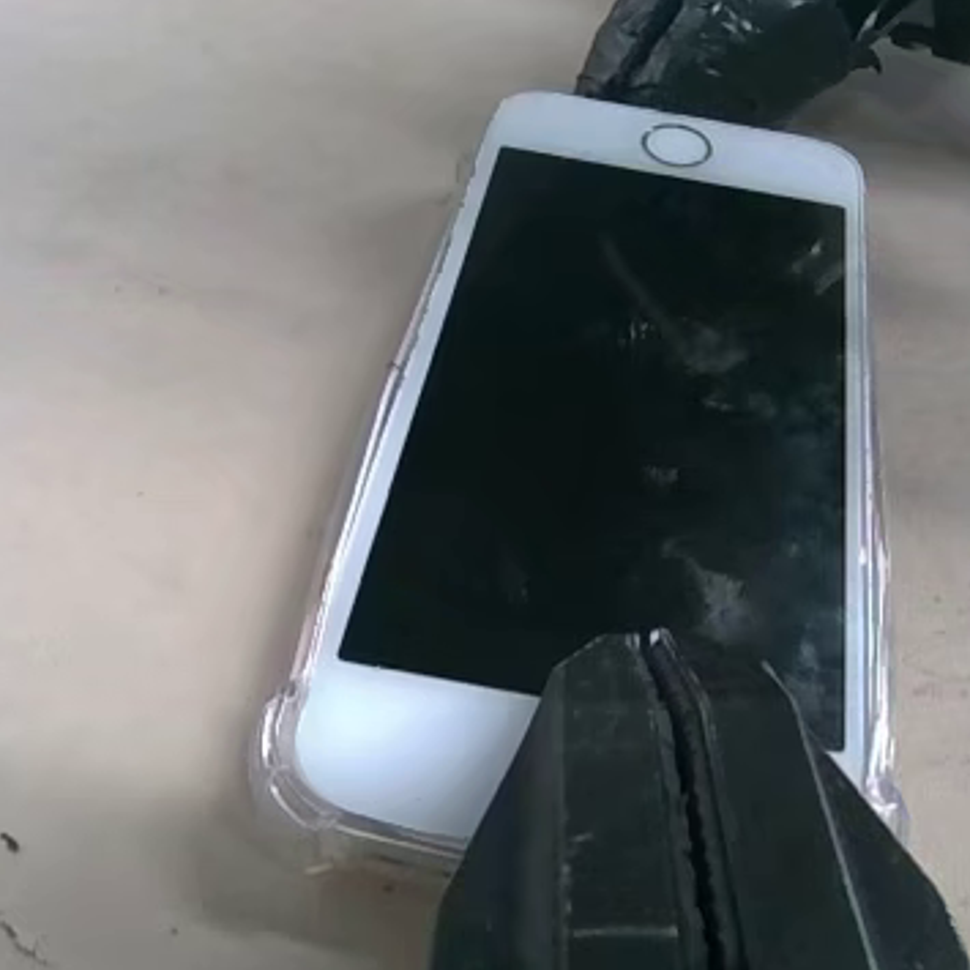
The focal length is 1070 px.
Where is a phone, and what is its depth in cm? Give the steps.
Position in the image: (621, 444)
Edge pixels: (362, 472), (867, 472)
Size in pixels = 867 - 362 = 505 px
True size ≈ 6.0 cm
Depth = focal length · true size / size in pixels = 1070 · 6.0 / 505 = 12.7 cm
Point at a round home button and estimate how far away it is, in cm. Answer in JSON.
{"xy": [681, 146], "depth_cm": 15.9}
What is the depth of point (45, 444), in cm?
12.4
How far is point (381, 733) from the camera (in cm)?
10.0
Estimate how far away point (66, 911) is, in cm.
9.0
